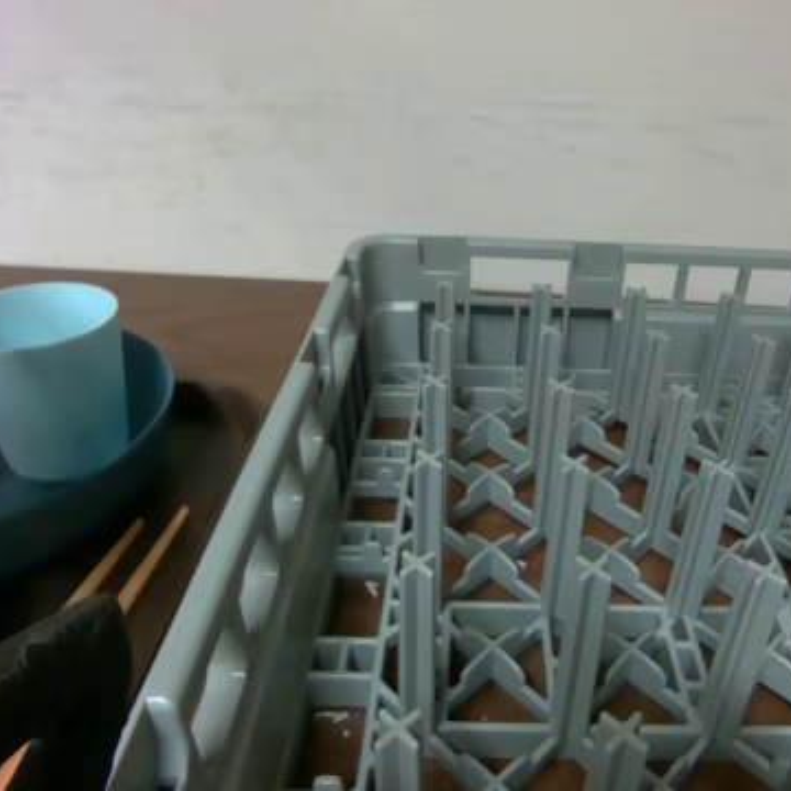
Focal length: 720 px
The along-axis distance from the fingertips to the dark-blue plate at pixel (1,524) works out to 159 millimeters.
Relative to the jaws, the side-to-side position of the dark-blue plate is 198 millimeters left.
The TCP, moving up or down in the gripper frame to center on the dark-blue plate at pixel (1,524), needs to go 92 millimeters down.
